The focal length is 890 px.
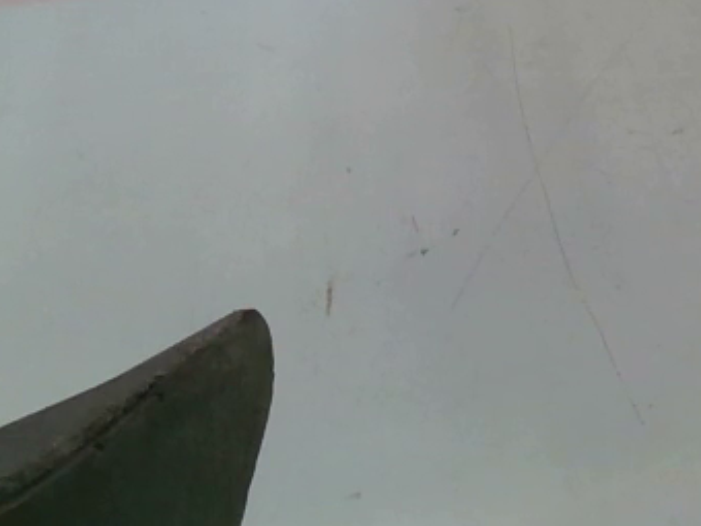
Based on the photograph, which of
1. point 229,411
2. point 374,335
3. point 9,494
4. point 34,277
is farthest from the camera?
point 34,277

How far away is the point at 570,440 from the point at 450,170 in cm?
16.4

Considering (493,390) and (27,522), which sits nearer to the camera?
(27,522)

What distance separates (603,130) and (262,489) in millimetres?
246

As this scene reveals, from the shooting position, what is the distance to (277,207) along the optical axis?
0.48 metres

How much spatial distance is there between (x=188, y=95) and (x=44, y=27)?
0.425 feet

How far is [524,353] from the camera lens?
0.39m

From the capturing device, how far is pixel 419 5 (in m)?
0.55

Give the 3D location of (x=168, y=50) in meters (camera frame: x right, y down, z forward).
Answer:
(-0.108, -0.131, 0.571)

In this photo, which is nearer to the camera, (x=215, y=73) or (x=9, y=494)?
(x=9, y=494)

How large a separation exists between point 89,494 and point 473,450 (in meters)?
0.29

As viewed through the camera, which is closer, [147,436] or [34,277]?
[147,436]

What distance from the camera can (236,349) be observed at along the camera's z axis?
0.454 feet

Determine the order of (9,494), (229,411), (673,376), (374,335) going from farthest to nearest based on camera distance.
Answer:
(374,335) → (673,376) → (229,411) → (9,494)

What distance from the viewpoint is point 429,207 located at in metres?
0.45

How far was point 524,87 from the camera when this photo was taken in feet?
1.61

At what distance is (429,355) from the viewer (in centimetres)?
40.5

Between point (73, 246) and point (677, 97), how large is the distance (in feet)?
1.07

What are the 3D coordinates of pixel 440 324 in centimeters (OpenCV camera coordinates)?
(4.3, 2.9, 41.3)

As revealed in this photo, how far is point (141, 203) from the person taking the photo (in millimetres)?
499

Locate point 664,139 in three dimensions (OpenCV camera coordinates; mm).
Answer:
(165, -65, 445)

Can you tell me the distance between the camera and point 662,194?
425mm

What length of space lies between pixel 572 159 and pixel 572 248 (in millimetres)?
58
